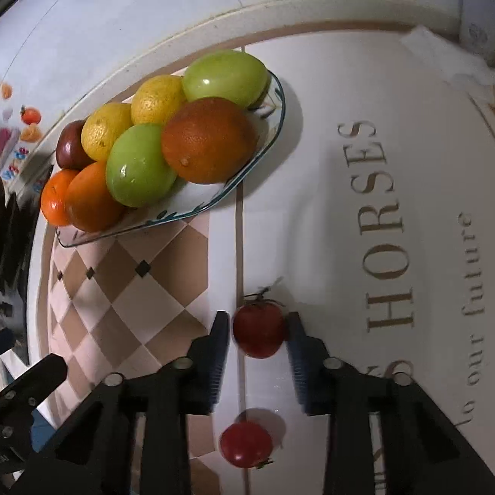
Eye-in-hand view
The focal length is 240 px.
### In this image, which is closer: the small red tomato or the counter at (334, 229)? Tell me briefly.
Going with the small red tomato.

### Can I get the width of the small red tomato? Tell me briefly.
Something like 1.1 in.

